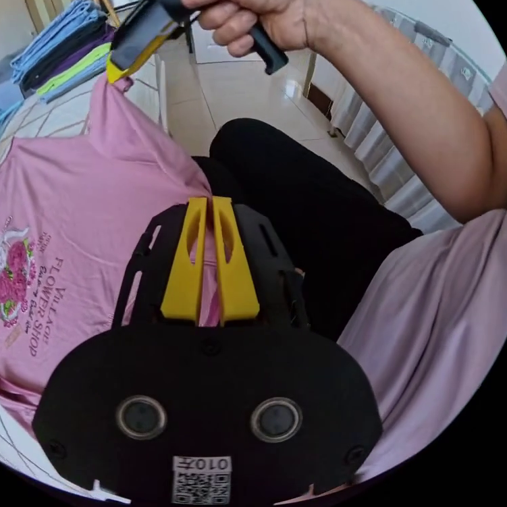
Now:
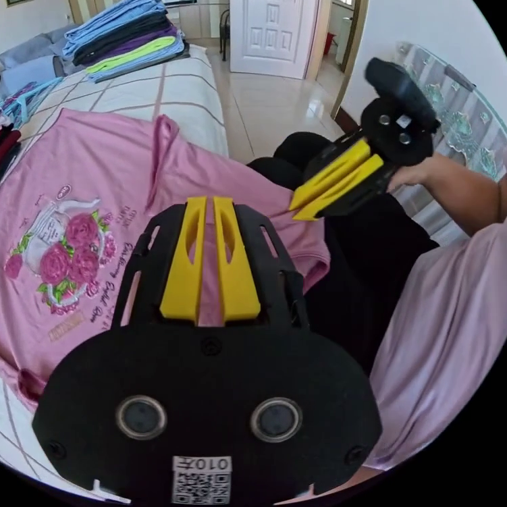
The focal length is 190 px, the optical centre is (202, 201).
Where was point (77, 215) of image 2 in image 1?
[14, 243]
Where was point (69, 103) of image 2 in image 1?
[23, 130]
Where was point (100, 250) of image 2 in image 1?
[27, 273]
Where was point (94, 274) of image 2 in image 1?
[24, 294]
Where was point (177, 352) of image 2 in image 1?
on the gripper
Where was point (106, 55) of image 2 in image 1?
[52, 74]
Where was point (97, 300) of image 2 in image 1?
[27, 315]
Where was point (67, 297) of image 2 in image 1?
[11, 313]
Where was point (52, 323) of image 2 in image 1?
[6, 333]
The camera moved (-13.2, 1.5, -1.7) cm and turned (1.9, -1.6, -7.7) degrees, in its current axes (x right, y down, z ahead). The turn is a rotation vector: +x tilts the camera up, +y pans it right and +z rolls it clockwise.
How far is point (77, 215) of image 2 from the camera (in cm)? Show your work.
Same point in image 1: (14, 243)
Lens distortion: too large to triangulate
Depth by eye ≈ 24.1 cm
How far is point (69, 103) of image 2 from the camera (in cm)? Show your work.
Same point in image 1: (23, 130)
Lens distortion: too large to triangulate
Depth by eye ≈ 51.8 cm
